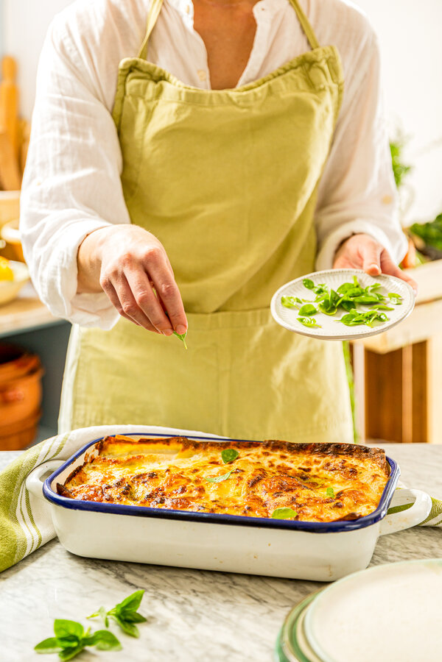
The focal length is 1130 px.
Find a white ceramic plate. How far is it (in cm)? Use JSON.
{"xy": [331, 321], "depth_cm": 127.0}
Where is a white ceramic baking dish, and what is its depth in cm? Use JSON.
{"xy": [221, 531], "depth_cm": 99.3}
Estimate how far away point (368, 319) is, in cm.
124.5
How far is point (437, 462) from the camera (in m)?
1.29
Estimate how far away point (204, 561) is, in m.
1.01
